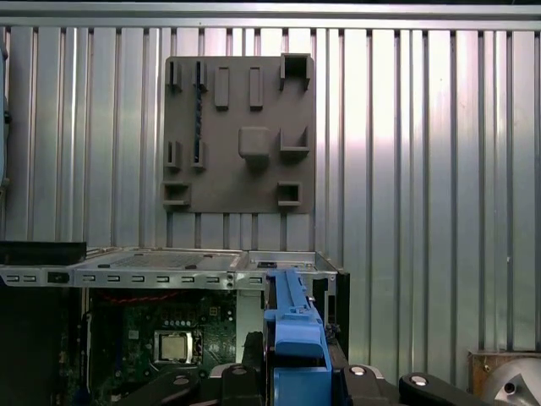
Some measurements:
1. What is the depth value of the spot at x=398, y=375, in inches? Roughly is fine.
Roughly 18in from the viewpoint.
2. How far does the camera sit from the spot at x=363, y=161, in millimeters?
466mm.
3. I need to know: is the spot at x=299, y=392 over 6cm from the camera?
Yes.
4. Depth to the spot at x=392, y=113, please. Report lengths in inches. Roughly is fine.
It's about 18in away.
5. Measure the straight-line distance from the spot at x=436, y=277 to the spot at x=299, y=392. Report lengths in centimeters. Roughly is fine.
It comes to 41cm.
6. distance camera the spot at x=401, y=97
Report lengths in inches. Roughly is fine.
Looks like 18in.
